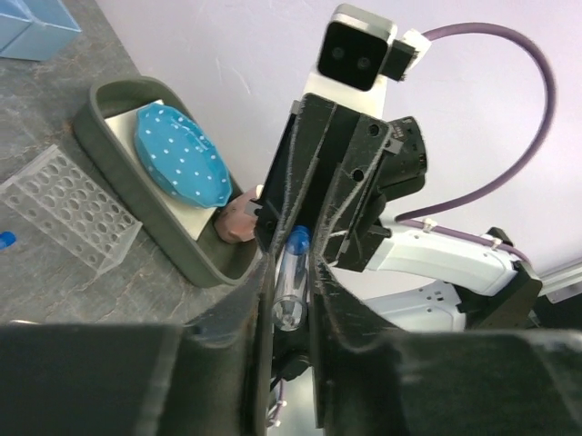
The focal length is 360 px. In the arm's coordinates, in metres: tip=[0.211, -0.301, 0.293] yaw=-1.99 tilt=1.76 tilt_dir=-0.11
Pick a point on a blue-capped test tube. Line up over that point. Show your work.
Blue-capped test tube: pixel (289, 304)
Spot straight below the gripper: (292, 263)
Gap right in the picture ≈ -0.005 m
Gap up in the picture ≈ -0.031 m
Picture right, in the arm's axes = (cos(yaw), sin(yaw)) = (cos(-1.99), sin(-1.99)) = (-0.407, -0.913)
Picture up, in the arm's axes = (-sin(yaw), cos(yaw)) = (0.913, -0.407)
Move = gap right * picture right + gap up * picture up = -0.005 * (-0.407, -0.913) + (-0.031) * (0.913, -0.407) = (-0.026, 0.017) m
New position = tip + move = (0.211, -0.301) + (-0.026, 0.017) = (0.185, -0.284) m
Length of the move = sqrt((-0.026)^2 + 0.017^2) = 0.031 m
Lined up already (within 0.02 m)? 0.031 >= 0.02, so no
